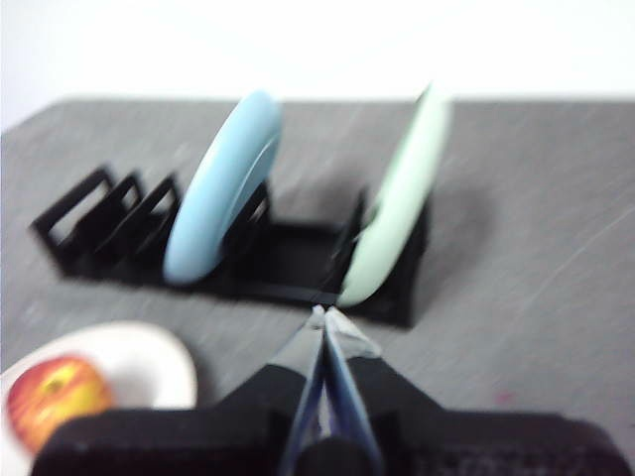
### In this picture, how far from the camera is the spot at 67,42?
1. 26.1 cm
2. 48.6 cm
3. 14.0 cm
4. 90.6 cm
4. 90.6 cm

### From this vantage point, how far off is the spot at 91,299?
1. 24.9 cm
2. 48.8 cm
2. 48.8 cm

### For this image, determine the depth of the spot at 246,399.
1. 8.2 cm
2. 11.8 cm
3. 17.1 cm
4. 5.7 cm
1. 8.2 cm

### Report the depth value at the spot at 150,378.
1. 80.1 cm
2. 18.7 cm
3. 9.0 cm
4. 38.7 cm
4. 38.7 cm

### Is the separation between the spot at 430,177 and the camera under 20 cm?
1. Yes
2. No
2. No

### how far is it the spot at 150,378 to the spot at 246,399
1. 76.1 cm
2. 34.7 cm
2. 34.7 cm

